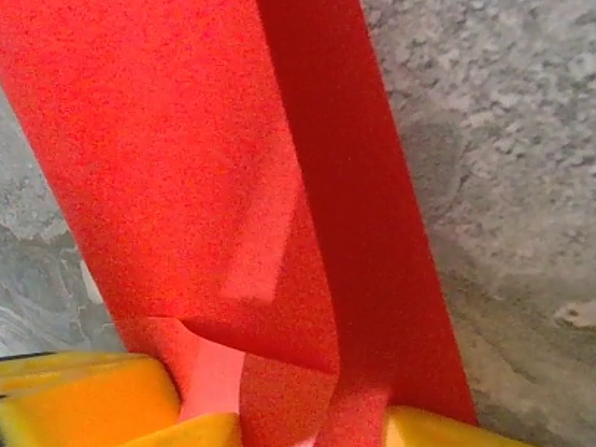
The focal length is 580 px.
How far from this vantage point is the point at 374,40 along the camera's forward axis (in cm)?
7.0

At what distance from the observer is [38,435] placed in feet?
0.355

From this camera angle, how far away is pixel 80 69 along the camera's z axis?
11.0cm

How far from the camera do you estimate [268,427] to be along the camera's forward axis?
10.8cm

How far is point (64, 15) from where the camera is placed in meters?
0.107

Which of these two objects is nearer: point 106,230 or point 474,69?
point 474,69

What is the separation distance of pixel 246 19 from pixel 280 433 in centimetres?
7.2

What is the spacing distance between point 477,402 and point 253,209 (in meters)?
0.044

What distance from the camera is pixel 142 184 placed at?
111 mm

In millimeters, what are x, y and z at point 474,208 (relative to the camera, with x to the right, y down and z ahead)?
(22, -2, 70)

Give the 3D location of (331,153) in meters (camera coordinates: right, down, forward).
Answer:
(0.005, -0.009, 0.078)

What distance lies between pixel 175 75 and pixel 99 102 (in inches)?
1.00

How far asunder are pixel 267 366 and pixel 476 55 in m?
0.065

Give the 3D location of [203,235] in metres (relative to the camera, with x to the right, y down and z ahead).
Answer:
(-0.017, 0.002, 0.103)

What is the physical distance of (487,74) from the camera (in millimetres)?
63

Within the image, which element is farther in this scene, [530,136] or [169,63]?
[169,63]

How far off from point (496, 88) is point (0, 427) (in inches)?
4.02

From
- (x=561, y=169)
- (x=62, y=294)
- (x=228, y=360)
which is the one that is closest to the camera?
(x=561, y=169)

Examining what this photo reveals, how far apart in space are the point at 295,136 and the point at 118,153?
0.155 feet

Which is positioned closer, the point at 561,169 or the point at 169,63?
the point at 561,169

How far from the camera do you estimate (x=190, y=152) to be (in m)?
0.097

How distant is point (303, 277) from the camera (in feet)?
0.290

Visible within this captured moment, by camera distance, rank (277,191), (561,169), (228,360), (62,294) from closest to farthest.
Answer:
(561,169)
(277,191)
(228,360)
(62,294)
